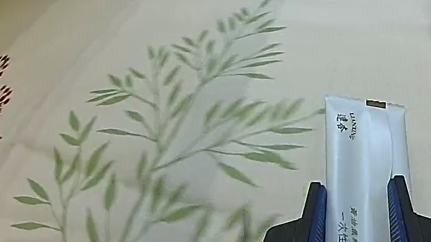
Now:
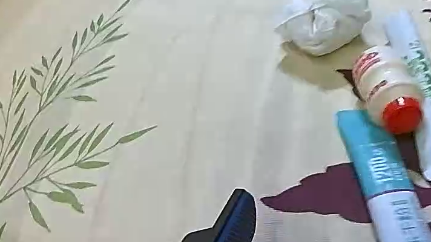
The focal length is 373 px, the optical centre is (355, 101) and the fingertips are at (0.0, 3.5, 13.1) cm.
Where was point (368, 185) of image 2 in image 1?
out of view
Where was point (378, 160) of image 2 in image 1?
out of view
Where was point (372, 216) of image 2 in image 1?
out of view
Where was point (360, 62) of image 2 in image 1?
out of view
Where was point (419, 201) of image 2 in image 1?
out of view
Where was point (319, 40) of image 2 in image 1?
out of view
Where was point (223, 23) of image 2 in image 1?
[378, 29]
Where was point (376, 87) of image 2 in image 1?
out of view
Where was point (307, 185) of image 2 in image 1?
out of view
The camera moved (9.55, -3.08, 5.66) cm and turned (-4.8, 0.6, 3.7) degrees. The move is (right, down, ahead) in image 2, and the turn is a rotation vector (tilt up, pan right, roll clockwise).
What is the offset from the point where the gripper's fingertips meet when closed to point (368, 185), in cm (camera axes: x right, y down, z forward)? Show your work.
Match in image 1: out of view, so can't triangulate
Depth by eye ≈ 14.5 cm
Right of the camera = (x - centre x) · depth / focal length = (368 - 355) · 14.5 / 373 = 0.5 cm
Down from the camera = (y - centre y) · depth / focal length = (185 - 101) · 14.5 / 373 = 3.3 cm
From the fingertips = (right, down, depth) - fingertips = (0.5, 3.3, 14.5) - (0.0, 3.5, 13.1) = (0.5, -0.2, 1.4) cm
Would closing now pinch that exact spot? maybe
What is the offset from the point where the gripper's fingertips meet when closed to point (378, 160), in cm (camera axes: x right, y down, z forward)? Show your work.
Match in image 1: out of view, so can't triangulate
Depth by eye ≈ 15.1 cm
Right of the camera = (x - centre x) · depth / focal length = (378 - 355) · 15.1 / 373 = 0.9 cm
Down from the camera = (y - centre y) · depth / focal length = (160 - 101) · 15.1 / 373 = 2.4 cm
From the fingertips = (right, down, depth) - fingertips = (0.9, 2.4, 15.1) - (0.0, 3.5, 13.1) = (0.9, -1.1, 2.0) cm
Would closing now pinch that exact spot? no
